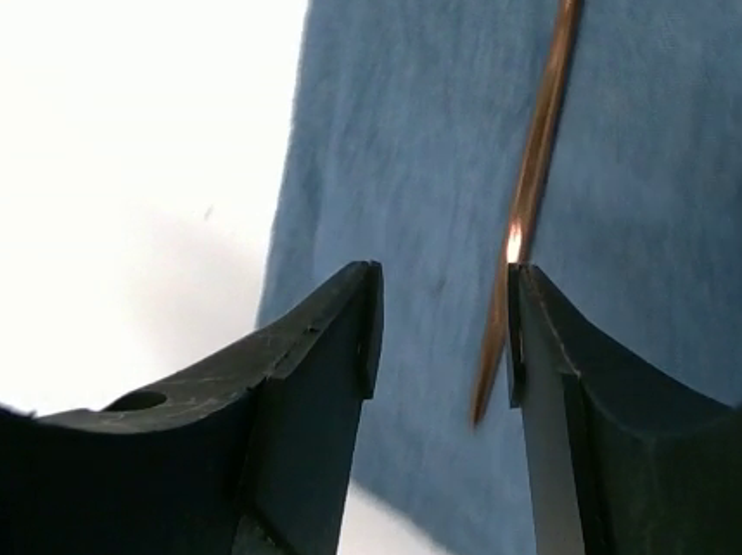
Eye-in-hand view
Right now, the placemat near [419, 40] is 0.087 m from the gripper tips.
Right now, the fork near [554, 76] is 0.070 m from the gripper tips.
